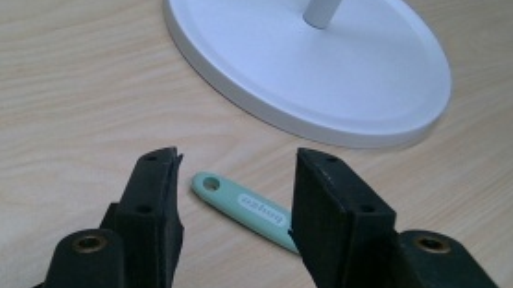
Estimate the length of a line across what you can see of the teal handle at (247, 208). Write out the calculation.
True span ≈ 1.5 cm
Opposite edges: (241, 221), (256, 194)
Span in the image = √((256 − 241)² + (221 − 194)²) = 31 px
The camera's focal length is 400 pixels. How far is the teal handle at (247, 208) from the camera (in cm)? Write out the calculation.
Depth = focal length × true span ÷ span in the image = 400 × 1.5 ÷ 31 = 19.4 cm
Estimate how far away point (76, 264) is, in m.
0.07
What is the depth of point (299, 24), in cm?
27.0
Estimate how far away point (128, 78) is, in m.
0.22
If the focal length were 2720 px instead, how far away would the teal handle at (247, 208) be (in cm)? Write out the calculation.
Depth = focal length × true span ÷ span in the image = 2720 × 1.5 ÷ 31 = 131.6 cm
